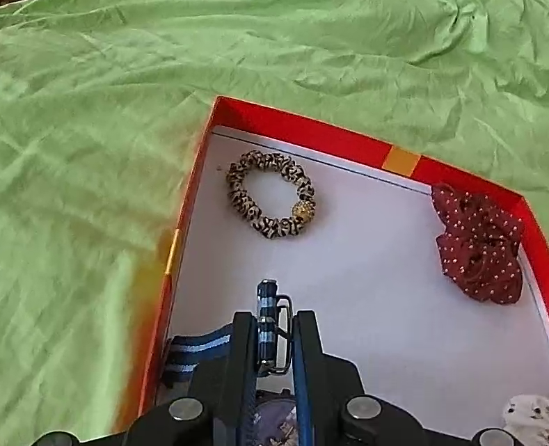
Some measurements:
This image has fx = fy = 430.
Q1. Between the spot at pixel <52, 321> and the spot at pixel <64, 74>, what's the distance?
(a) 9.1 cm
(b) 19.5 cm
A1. b

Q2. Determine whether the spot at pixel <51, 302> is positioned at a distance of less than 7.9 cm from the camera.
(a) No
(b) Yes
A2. a

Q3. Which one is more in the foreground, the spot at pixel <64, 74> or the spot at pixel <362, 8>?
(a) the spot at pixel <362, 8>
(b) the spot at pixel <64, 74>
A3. b

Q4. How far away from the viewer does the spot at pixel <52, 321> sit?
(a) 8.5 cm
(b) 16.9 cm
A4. b

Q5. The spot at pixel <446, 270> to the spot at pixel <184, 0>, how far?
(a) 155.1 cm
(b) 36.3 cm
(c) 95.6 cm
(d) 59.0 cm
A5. b

